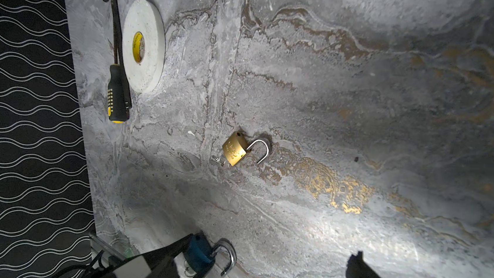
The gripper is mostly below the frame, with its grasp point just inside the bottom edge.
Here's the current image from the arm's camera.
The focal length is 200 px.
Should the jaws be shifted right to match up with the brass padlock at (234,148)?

no

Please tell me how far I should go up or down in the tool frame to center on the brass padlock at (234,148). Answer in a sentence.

In the gripper frame, the vertical correction needed to align with the brass padlock at (234,148) is 0.2 inches up.

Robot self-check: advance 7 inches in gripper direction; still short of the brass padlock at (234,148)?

no

